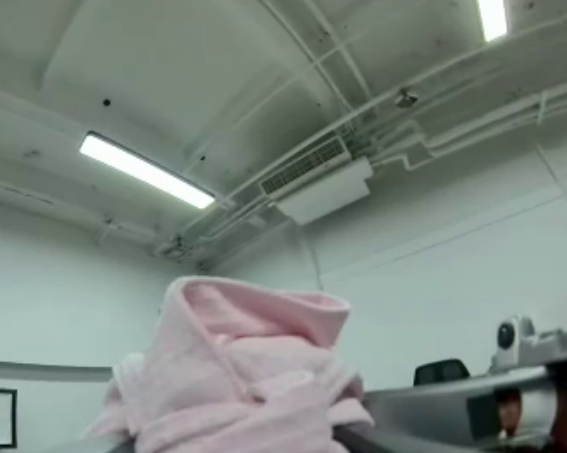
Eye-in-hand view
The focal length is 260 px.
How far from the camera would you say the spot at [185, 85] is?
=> 2.015 m or so.
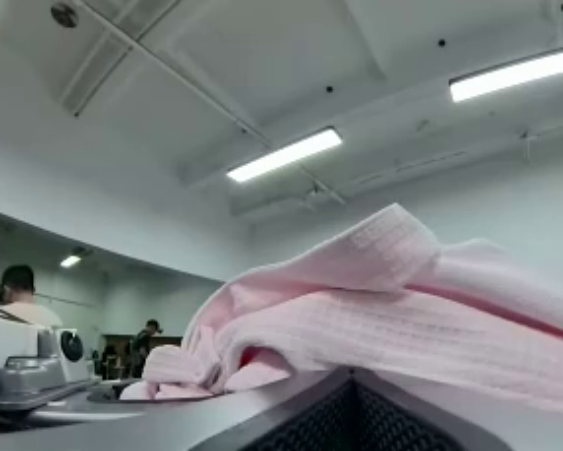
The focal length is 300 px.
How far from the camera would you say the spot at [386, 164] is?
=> 2.991 m or so.
